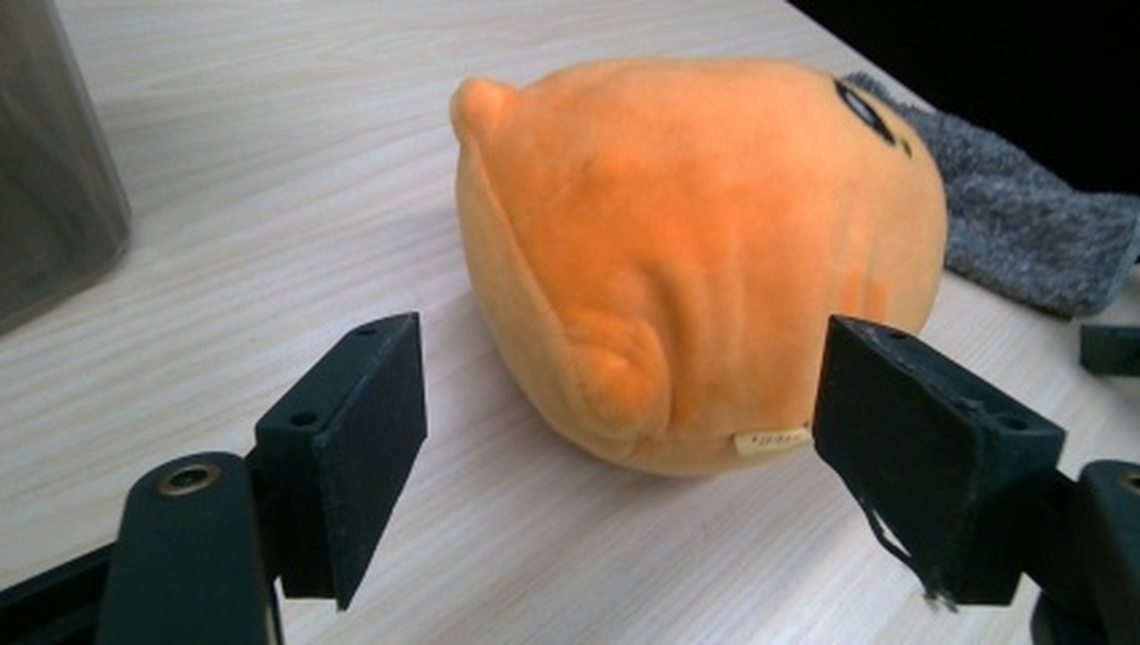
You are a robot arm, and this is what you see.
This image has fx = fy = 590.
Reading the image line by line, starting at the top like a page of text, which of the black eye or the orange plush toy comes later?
The orange plush toy

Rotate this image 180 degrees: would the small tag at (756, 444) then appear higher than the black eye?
Yes

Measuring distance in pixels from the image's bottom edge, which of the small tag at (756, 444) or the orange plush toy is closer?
The small tag

